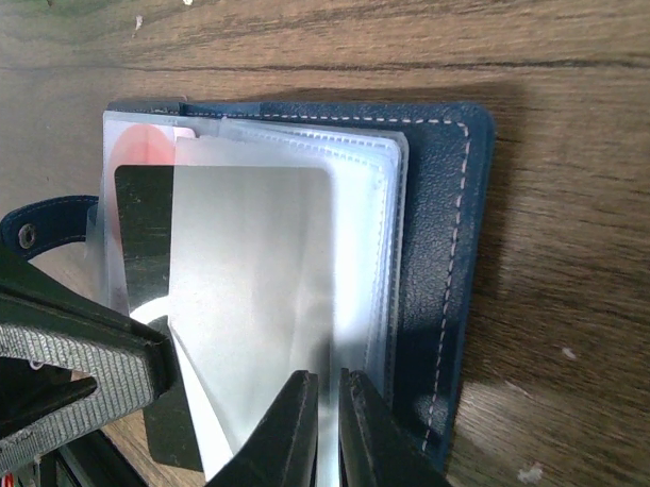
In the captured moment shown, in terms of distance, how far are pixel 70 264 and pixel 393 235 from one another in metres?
0.204

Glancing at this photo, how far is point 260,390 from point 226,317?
22 mm

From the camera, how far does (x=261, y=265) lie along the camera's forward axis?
107 mm

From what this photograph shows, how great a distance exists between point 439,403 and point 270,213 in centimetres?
5.8

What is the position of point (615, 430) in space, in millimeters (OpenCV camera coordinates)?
(48, 31, 68)

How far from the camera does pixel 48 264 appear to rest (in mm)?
246

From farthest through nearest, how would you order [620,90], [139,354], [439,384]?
[139,354] → [439,384] → [620,90]

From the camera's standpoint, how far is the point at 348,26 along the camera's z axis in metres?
0.094

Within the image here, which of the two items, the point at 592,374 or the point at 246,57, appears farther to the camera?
the point at 246,57

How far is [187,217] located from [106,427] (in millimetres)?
162

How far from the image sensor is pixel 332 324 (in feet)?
0.318

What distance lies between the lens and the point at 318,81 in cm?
10.1

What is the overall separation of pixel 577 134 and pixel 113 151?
14.4 centimetres

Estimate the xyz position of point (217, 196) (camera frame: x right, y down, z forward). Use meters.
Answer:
(-0.029, -0.013, 0.110)

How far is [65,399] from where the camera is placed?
11.2 cm

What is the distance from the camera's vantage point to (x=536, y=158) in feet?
0.237

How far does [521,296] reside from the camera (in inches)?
2.98

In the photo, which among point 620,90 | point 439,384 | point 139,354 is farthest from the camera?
point 139,354

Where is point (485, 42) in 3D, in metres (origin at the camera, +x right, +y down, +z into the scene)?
(0.029, -0.037, 0.076)

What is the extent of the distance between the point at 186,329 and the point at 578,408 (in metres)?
0.097

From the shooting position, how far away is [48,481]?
0.893 feet

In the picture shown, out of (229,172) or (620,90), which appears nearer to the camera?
(620,90)

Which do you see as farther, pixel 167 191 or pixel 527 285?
pixel 167 191
